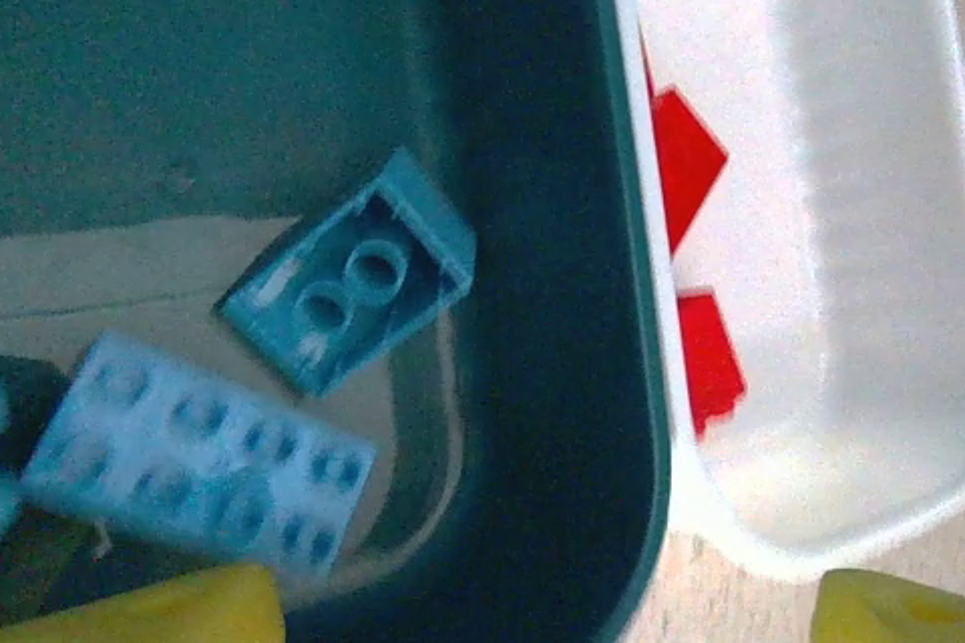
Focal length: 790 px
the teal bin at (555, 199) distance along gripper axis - 0.116 meters
